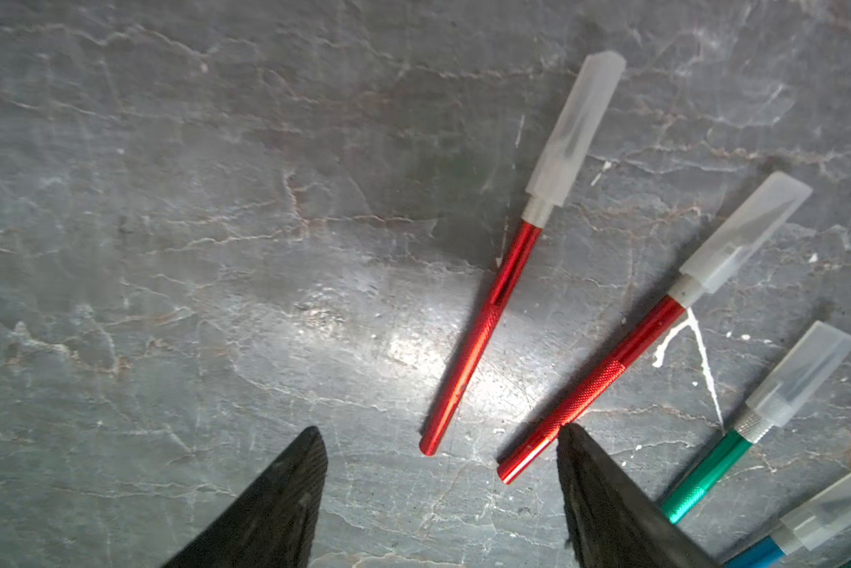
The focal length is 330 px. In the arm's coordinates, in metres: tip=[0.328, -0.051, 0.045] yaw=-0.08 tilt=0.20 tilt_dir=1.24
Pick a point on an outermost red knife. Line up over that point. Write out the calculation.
Outermost red knife: pixel (482, 333)
Going straight down, the gripper lands at: (438, 378)
Offset right in the image ≈ 0.015 m
Offset up in the image ≈ 0.020 m
Image right, in the arm's axes = (cos(yaw), sin(yaw)) = (cos(-0.08), sin(-0.08)) = (0.997, -0.080)
Image up, in the arm's axes = (-sin(yaw), cos(yaw)) = (0.080, 0.997)
Move = offset right · image right + offset up · image up = 0.015 · (0.997, -0.080) + 0.020 · (0.080, 0.997) = (0.017, 0.019) m
New position = tip + move = (0.328, -0.051) + (0.017, 0.019) = (0.345, -0.032) m
Distance to move = √(0.017² + 0.019²) = 0.025 m
Lined up before moving (within 0.02 m)? 0.025 ≥ 0.02, so no
